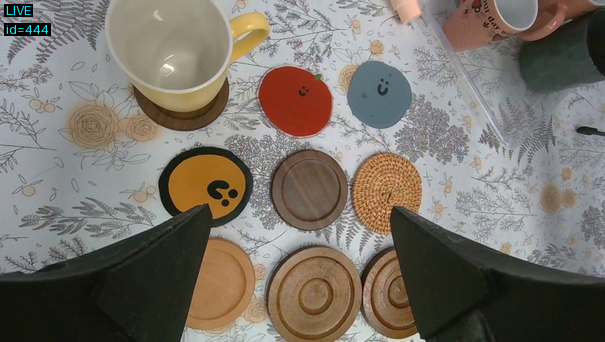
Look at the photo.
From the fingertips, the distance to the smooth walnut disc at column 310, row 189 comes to 193 mm.
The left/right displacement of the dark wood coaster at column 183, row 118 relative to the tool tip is 118 mm to the left.
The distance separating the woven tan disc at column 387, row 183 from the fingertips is 246 mm.
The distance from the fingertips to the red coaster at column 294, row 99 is 220 mm.
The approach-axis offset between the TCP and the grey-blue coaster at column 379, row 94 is 238 mm.
